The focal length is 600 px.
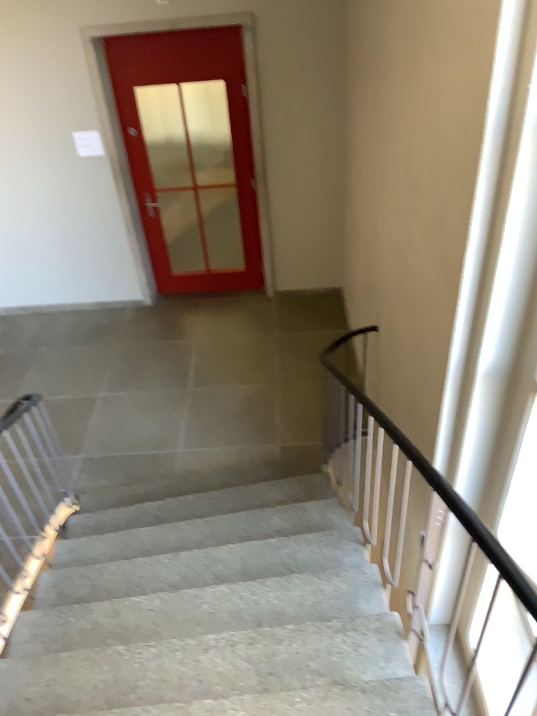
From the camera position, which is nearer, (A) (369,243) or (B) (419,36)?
(B) (419,36)

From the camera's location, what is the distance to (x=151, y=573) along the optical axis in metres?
2.93

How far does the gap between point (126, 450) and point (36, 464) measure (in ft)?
3.34

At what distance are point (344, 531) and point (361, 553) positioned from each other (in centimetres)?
26

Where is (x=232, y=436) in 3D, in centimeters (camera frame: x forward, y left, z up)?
(448, 26, -65)

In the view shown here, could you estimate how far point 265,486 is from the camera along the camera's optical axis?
3.83 meters

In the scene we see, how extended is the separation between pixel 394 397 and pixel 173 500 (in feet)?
5.11

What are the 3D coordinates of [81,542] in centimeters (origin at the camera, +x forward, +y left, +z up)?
(336, 105, -108)

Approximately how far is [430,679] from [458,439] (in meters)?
0.87

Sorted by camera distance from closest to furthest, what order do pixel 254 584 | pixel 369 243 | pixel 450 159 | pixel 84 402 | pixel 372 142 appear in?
pixel 450 159 → pixel 254 584 → pixel 372 142 → pixel 369 243 → pixel 84 402

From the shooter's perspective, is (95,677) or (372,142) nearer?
(95,677)

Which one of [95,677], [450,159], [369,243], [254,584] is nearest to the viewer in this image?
[450,159]

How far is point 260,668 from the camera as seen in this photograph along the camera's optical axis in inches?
87.2

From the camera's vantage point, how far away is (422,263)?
2459mm

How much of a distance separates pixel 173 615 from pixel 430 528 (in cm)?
119

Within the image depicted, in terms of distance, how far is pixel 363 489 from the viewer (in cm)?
289

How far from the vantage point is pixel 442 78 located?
6.71 feet

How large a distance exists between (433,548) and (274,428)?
197 cm

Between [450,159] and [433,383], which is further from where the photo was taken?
[433,383]

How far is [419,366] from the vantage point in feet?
8.64

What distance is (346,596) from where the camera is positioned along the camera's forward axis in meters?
2.52

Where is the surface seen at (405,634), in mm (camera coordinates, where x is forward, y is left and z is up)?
(2230, -518, -1065)

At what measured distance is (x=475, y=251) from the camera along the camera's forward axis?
193cm
